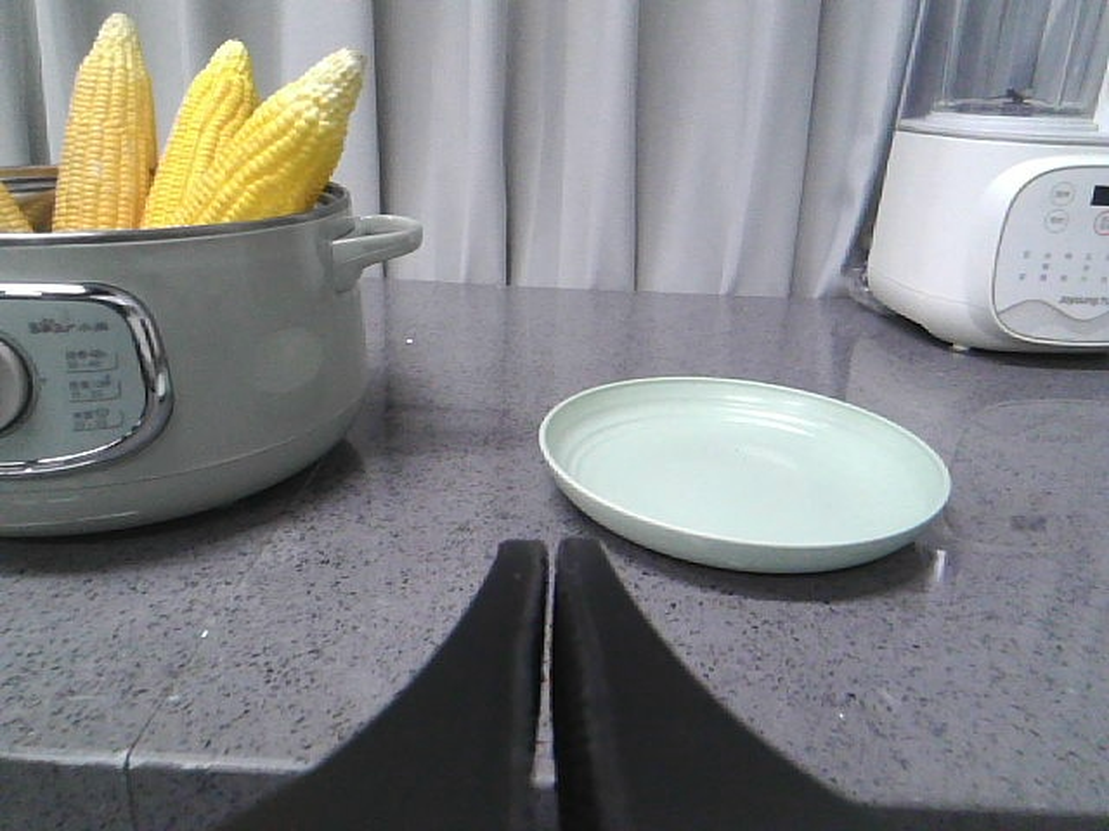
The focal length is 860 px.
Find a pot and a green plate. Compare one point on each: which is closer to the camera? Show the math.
Pot: pixel (182, 364), depth ≈ 33.8 cm
Green plate: pixel (718, 471), depth ≈ 44.1 cm
Comparison: 33.8 < 44.1
Closer to the camera: pot
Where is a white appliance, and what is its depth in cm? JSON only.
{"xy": [992, 225], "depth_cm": 62.3}
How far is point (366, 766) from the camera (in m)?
0.07
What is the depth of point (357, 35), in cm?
77.0
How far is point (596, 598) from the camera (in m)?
0.10
